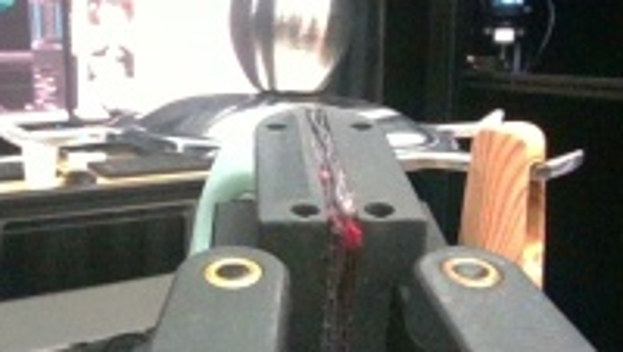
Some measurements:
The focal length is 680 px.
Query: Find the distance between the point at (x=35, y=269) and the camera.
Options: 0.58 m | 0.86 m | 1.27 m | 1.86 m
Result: 1.86 m
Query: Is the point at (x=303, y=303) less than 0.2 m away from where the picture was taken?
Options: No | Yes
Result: Yes
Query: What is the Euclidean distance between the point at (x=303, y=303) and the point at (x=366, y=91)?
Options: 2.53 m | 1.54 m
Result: 2.53 m
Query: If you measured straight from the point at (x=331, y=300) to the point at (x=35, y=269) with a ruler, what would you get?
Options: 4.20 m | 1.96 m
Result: 1.96 m
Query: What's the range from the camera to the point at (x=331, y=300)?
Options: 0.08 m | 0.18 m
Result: 0.08 m
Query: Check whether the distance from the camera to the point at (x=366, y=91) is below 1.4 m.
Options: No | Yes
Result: No
